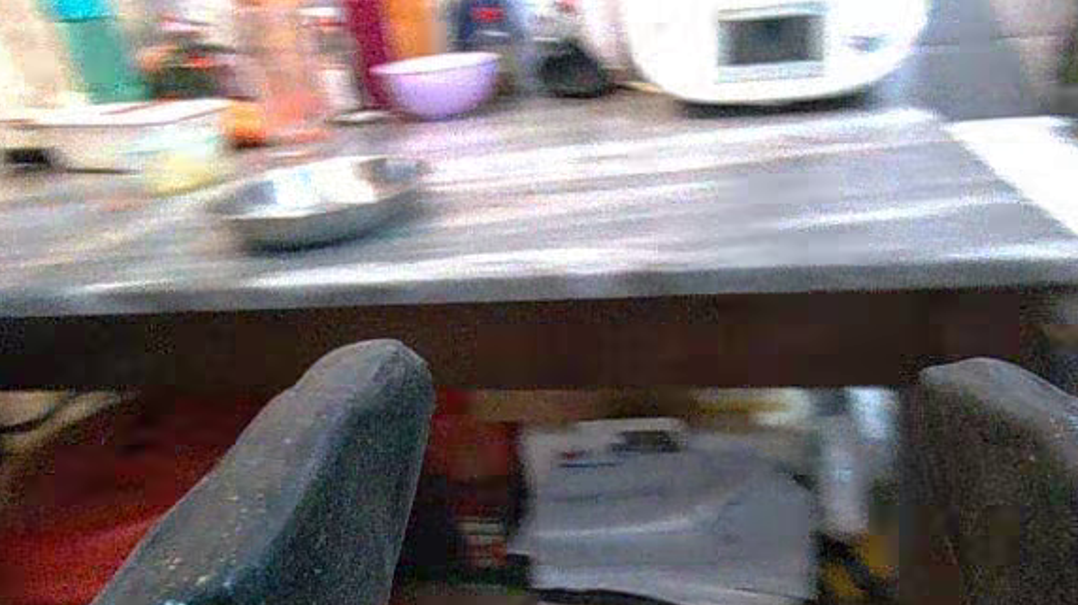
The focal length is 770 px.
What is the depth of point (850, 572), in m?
1.000
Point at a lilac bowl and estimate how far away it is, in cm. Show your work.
Position in the image: (443, 85)
Edge pixels: (388, 93), (497, 78)
Size in the image = sqrt((497 - 388)^2 + (93 - 78)^2) = 110 px
Real size: about 13.2 cm
Distance from the camera = focal length * real size / size in the image = 770 * 13.2 / 110 = 92.4 cm
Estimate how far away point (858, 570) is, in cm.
98.2
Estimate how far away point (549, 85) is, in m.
0.981
